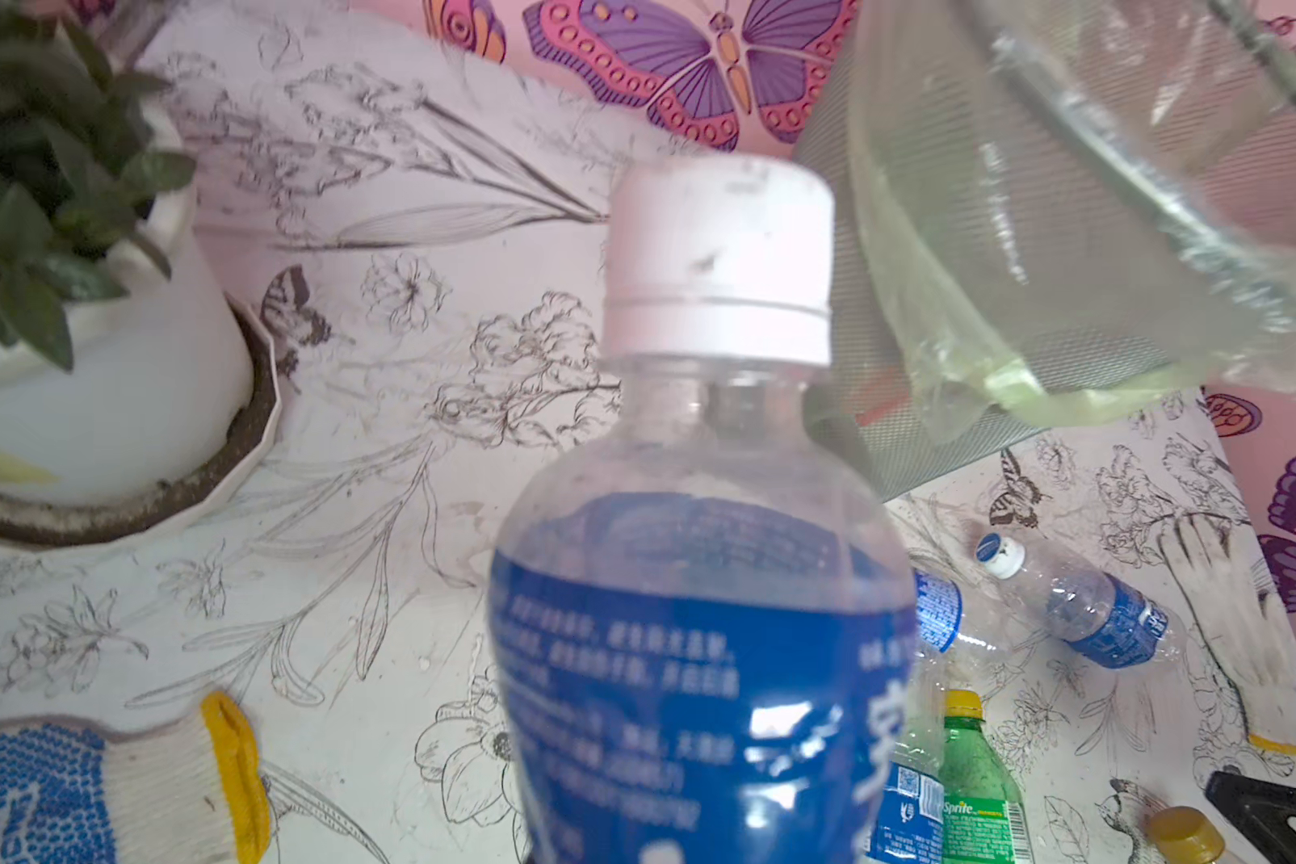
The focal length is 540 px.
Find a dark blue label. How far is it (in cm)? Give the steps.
Pixel: (1121, 643)
Opposite edges: (1102, 665), (1143, 594)
Span in pixels = sqrt((1143 - 1102)^2 + (665 - 594)^2) = 82 px
Real span: about 6.1 cm
Depth = focal length * real span / span in pixels = 540 * 6.1 / 82 = 40.2 cm
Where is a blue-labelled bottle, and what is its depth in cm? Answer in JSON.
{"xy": [679, 859], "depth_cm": 5.5}
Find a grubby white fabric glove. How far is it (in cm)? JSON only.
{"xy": [1244, 623], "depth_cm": 55.1}
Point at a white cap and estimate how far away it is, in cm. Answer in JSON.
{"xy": [723, 224], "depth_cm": 6.3}
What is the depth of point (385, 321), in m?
0.371
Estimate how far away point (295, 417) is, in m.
0.330
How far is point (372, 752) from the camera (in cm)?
28.3
